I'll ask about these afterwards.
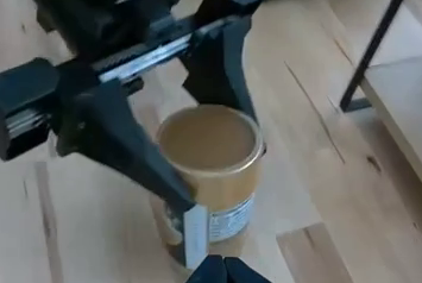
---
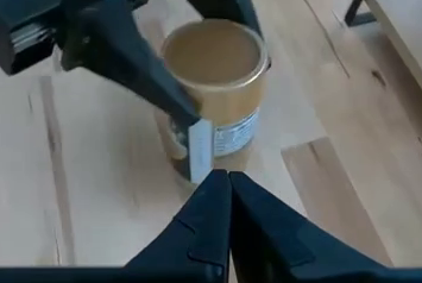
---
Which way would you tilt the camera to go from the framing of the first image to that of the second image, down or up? Down.
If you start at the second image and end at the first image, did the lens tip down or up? Up.
